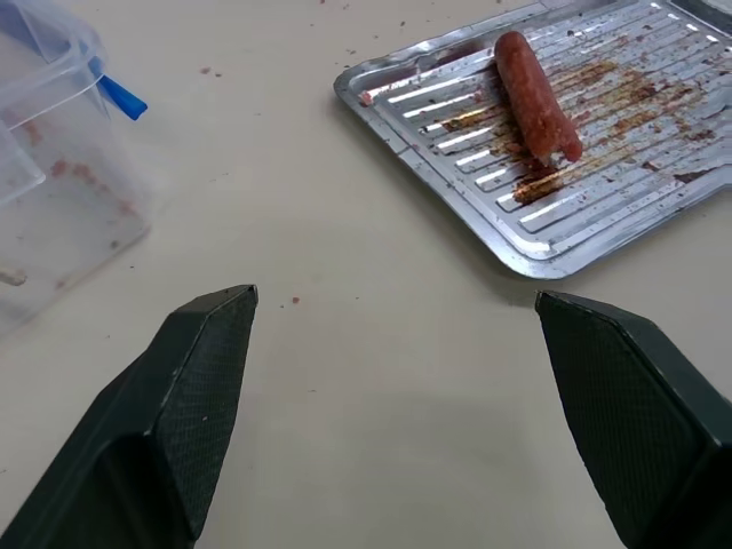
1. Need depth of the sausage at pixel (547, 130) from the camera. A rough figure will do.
Looking through the camera, the sausage at pixel (547, 130) is about 18 centimeters away.
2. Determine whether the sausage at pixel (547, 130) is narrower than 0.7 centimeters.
No
